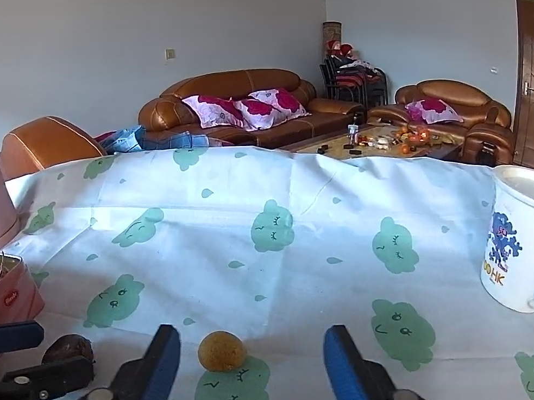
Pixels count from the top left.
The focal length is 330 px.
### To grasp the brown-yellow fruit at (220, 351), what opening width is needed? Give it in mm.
28 mm

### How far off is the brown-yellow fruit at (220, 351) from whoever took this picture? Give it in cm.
18.7 cm

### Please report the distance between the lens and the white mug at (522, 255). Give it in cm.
18.4 cm

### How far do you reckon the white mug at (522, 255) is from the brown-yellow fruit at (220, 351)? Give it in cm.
22.3 cm

